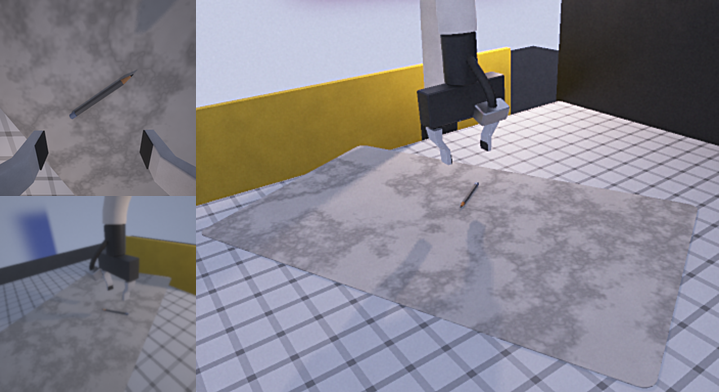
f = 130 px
In camera coordinates, the pencil seen at (99, 97) has a depth of 6.2 inches.
Measured from the camera, the farther of the spot at pixel (106, 157) and the spot at pixel (98, 4) is the spot at pixel (106, 157).
The image puts the spot at pixel (114, 83) at a depth of 6.2 inches.
